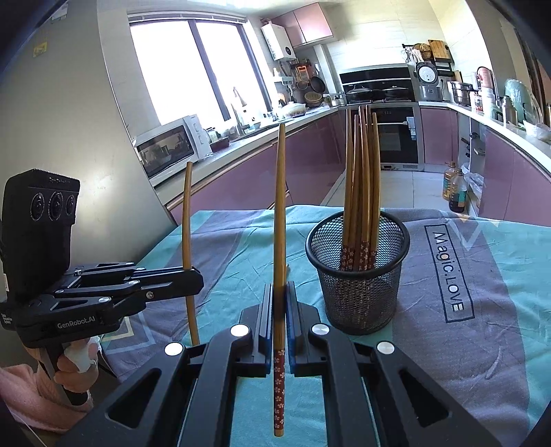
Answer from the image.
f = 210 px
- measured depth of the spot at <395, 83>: 5.2 ft
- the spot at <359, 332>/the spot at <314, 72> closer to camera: the spot at <359, 332>
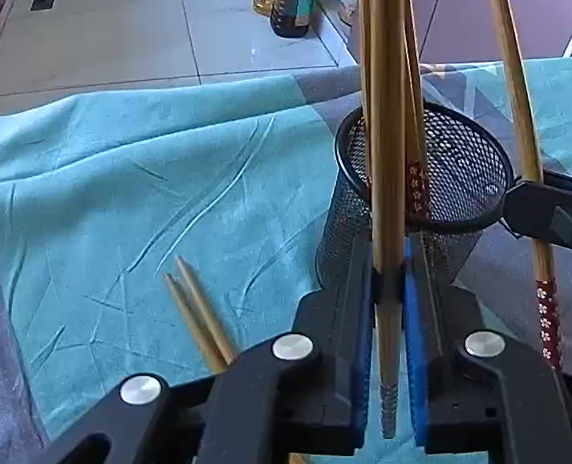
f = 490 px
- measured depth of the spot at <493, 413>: 0.2 ft
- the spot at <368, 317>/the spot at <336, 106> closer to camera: the spot at <368, 317>
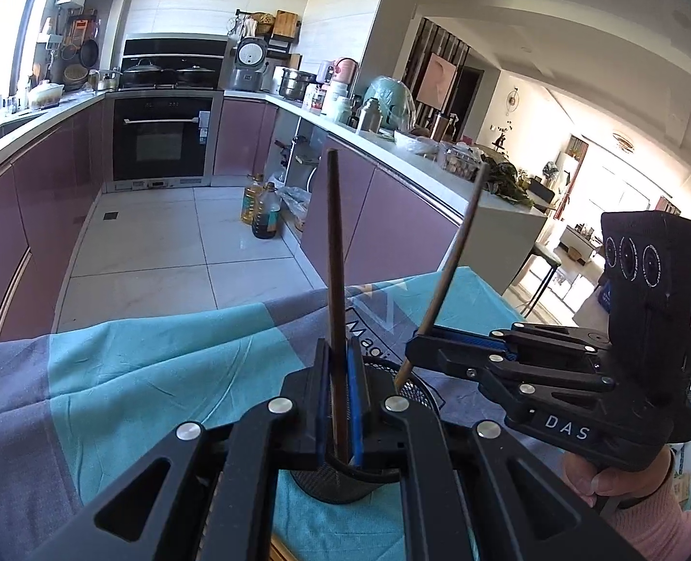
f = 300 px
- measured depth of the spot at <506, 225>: 2.6 ft
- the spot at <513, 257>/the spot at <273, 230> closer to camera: the spot at <513, 257>
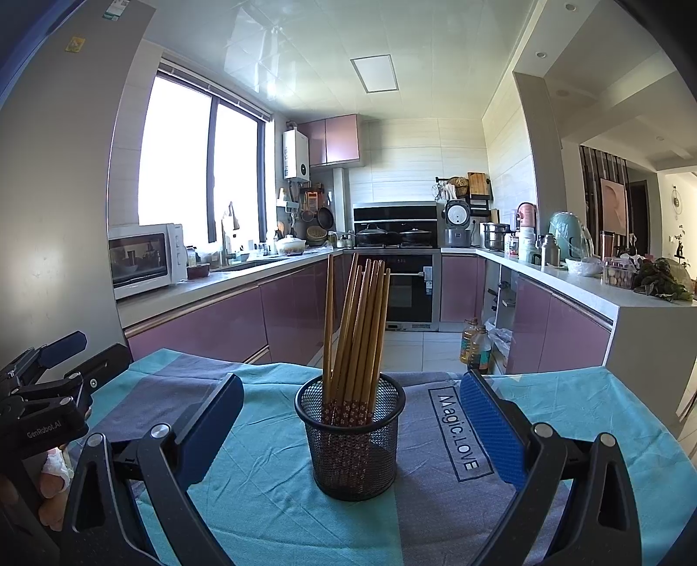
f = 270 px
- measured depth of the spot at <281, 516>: 0.6 ft
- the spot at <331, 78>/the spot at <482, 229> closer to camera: the spot at <331, 78>
